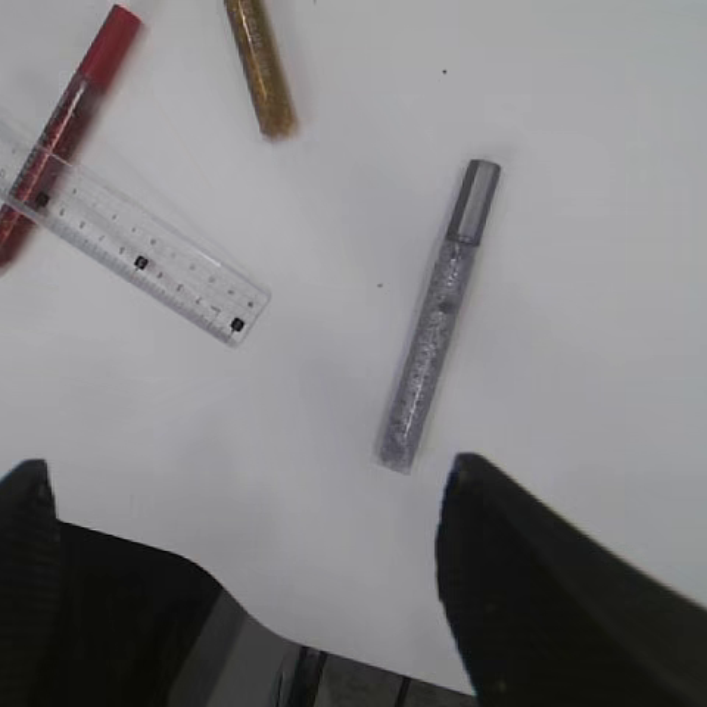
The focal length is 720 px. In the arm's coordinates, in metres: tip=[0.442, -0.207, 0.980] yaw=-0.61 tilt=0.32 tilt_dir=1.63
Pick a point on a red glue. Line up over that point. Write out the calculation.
Red glue: pixel (58, 140)
Going straight down, the gripper lands at: (325, 306)
Gap right in the picture ~ -0.115 m
Gap up in the picture ~ 0.068 m
Picture right, in the arm's axes = (cos(yaw), sin(yaw)) = (cos(-0.61), sin(-0.61)) = (0.820, -0.573)
Picture up, in the arm's axes = (-sin(yaw), cos(yaw)) = (0.573, 0.820)
Move = gap right * picture right + gap up * picture up = -0.115 * (0.820, -0.573) + 0.068 * (0.573, 0.820) = (-0.055, 0.122) m
Goal = tip + move = (0.442, -0.207) + (-0.055, 0.122) = (0.387, -0.085) m
Distance to move = sqrt((-0.055)**2 + 0.122**2) = 0.134 m
Already lined up (within 0.02 m)? 0.134 >= 0.02, so no
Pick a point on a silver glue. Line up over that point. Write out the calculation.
Silver glue: pixel (439, 315)
Going straight down, the gripper lands at: (325, 306)
Gap right in the picture ~ 0.047 m
Gap up in the picture ~ 0.000 m
Picture right, in the arm's axes = (cos(yaw), sin(yaw)) = (cos(-0.61), sin(-0.61)) = (0.820, -0.573)
Picture up, in the arm's axes = (-sin(yaw), cos(yaw)) = (0.573, 0.820)
Move = gap right * picture right + gap up * picture up = 0.047 * (0.820, -0.573) + 0.000 * (0.573, 0.820) = (0.039, -0.027) m
Goal = tip + move = (0.442, -0.207) + (0.039, -0.027) = (0.481, -0.234) m
Distance to move = sqrt(0.039**2 + (-0.027)**2) = 0.047 m
Already lined up (within 0.02 m)? 0.047 >= 0.02, so no
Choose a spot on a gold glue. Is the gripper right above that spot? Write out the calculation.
Gold glue: pixel (261, 67)
Going straight down, the gripper lands at: (325, 306)
Gap right in the picture ~ -0.027 m
Gap up in the picture ~ 0.097 m
Picture right, in the arm's axes = (cos(yaw), sin(yaw)) = (cos(-0.61), sin(-0.61)) = (0.820, -0.573)
Picture up, in the arm's axes = (-sin(yaw), cos(yaw)) = (0.573, 0.820)
Move = gap right * picture right + gap up * picture up = -0.027 * (0.820, -0.573) + 0.097 * (0.573, 0.820) = (0.033, 0.095) m
Goal = tip + move = (0.442, -0.207) + (0.033, 0.095) = (0.475, -0.112) m
Distance to move = sqrt(0.033**2 + 0.095**2) = 0.101 m
Lined up (within 0.02 m)? 0.101 >= 0.02, so no
